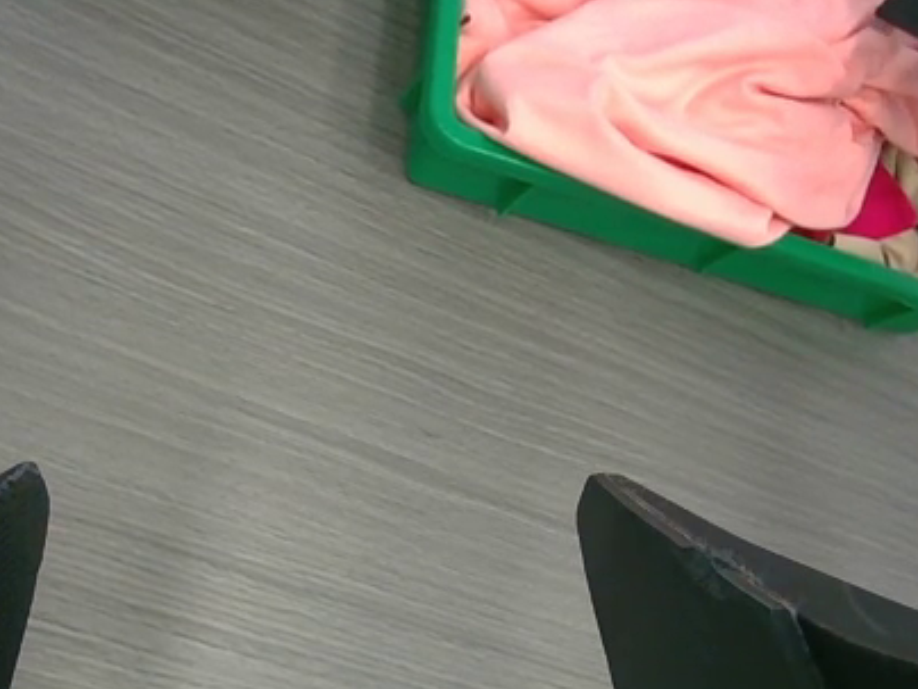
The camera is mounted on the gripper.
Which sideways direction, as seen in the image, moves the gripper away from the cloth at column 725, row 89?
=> left
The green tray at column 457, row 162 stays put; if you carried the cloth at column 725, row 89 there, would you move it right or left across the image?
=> left
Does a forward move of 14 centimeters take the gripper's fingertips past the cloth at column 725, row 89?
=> no
